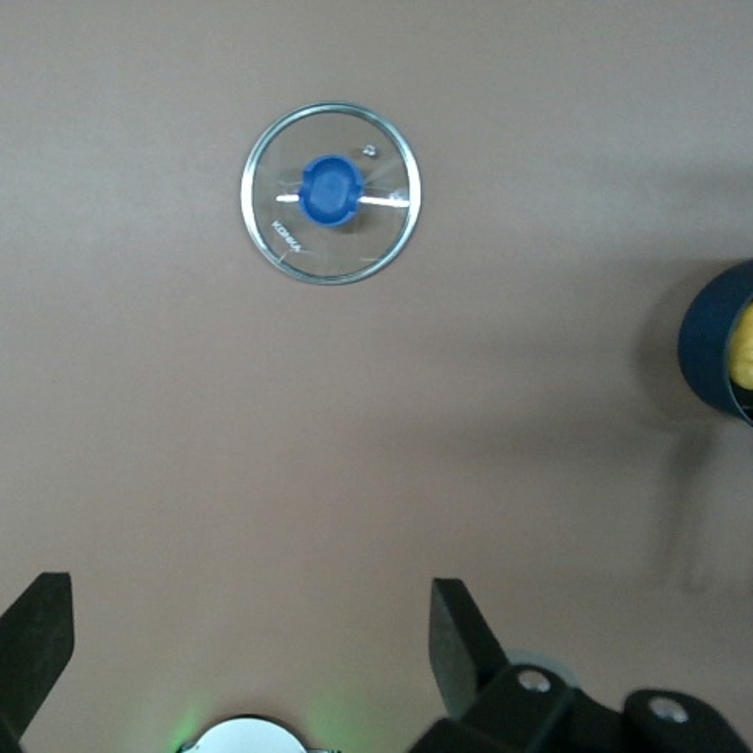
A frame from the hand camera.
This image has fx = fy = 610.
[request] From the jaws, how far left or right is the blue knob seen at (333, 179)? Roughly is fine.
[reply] right by 2 in
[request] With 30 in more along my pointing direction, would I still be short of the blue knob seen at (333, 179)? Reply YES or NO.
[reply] NO
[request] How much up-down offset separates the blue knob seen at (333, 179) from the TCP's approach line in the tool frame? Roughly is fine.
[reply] up by 8 in
